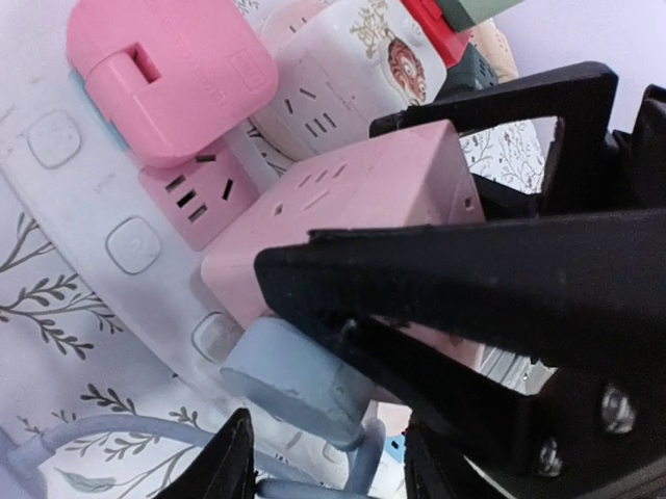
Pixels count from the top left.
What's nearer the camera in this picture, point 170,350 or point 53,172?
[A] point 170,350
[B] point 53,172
B
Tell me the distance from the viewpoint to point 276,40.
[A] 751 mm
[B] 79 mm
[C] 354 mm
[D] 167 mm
D
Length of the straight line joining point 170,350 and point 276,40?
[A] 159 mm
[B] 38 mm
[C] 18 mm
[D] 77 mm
A
